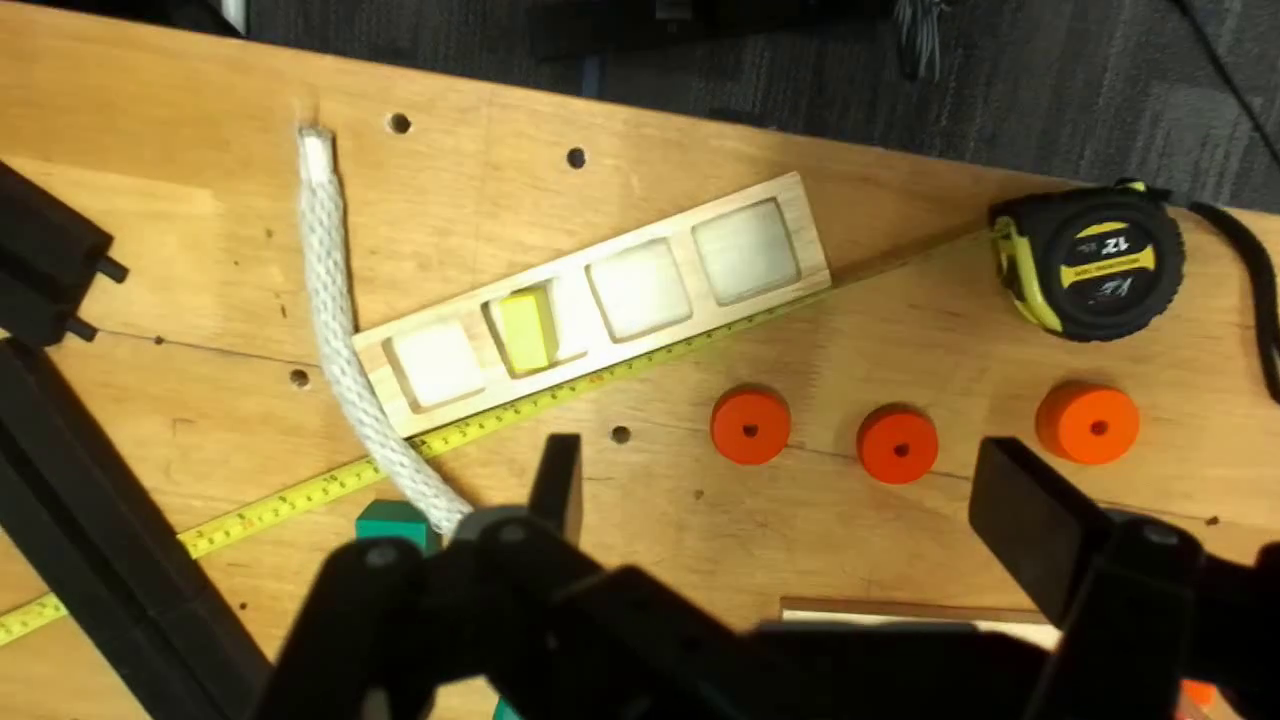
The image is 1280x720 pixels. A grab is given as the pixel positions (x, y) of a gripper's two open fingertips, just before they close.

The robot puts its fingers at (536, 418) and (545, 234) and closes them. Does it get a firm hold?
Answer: Yes

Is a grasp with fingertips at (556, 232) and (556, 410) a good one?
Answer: Yes

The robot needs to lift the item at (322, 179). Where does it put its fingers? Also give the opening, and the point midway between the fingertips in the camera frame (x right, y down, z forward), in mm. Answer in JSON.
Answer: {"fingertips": [[480, 247], [594, 406]], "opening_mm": 89, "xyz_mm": [-48, -16, 337]}

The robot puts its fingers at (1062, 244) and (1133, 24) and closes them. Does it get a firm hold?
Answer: No

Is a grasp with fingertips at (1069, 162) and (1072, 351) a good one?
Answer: Yes

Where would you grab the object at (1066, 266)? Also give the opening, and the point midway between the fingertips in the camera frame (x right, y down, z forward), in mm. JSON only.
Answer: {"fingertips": [[1045, 355], [1112, 151]], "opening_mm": 90, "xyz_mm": [188, -47, 318]}

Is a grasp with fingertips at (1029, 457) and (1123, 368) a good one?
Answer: Yes

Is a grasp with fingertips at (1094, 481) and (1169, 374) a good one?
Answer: No

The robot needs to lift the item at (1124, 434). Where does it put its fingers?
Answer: [[1041, 467], [1119, 363]]

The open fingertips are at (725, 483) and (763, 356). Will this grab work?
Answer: Yes

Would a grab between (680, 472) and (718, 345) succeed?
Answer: No

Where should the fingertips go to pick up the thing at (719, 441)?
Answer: [[689, 440], [813, 403]]

